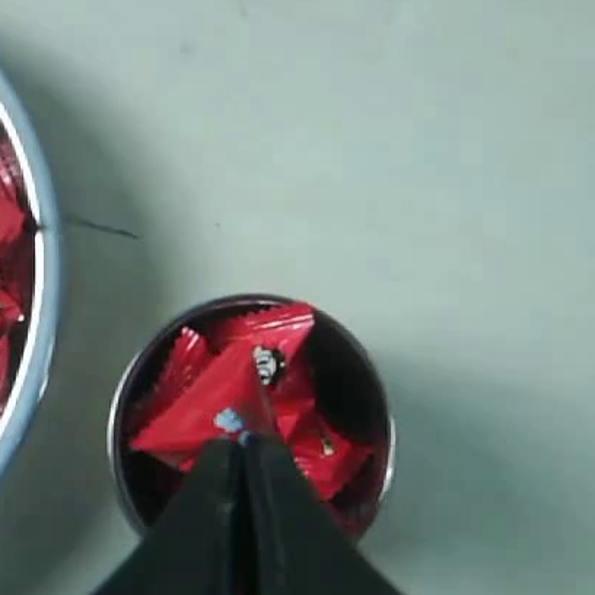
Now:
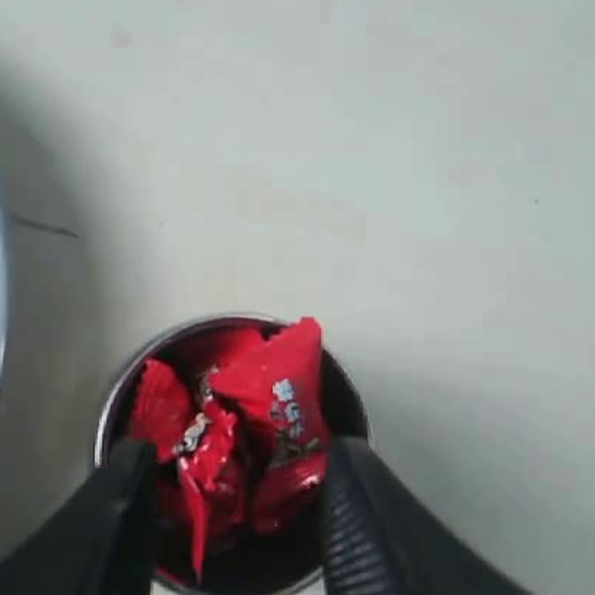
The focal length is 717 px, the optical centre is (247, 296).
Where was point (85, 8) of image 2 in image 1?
[153, 24]
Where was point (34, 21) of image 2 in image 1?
[105, 38]
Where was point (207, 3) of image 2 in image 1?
[271, 15]
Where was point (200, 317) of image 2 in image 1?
hidden
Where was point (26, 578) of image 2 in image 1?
on the gripper
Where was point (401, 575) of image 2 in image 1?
on the gripper
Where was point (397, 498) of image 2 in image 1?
on the gripper
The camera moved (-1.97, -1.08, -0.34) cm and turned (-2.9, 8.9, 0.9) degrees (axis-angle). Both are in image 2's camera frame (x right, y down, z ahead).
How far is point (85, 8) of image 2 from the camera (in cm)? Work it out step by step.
In image 1: (153, 24)
Lens distortion: small
Corrected for the turn = (153, 24) rotated by (2.9, -8.9, -0.9) degrees = (28, -26)
Disparity in x = 28 - 85 = -57 px
Pixels from centre = 28 - 247 = -219 px
Depth = (focal length * move right - pixels from centre * move ahead) / disparity = (717 * (-1.97) - (-219) * (-0.34)) / (-57) = (-1412.49 - 74.46) / (-57) = -1486.95 / (-57) = 26.1 cm
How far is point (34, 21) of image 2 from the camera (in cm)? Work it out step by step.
In image 1: (105, 38)
Lens distortion: small
Corrected for the turn = (105, 38) rotated by (2.9, -8.9, -0.9) degrees = (-24, -13)
Disparity in x = -24 - 34 = -58 px
Pixels from centre = -24 - 247 = -271 px
Depth = (focal length * move right - pixels from centre * move ahead) / disparity = (717 * (-1.97) - (-271) * (-0.34)) / (-58) = (-1412.49 - 92.14) / (-58) = -1504.63 / (-58) = 25.9 cm
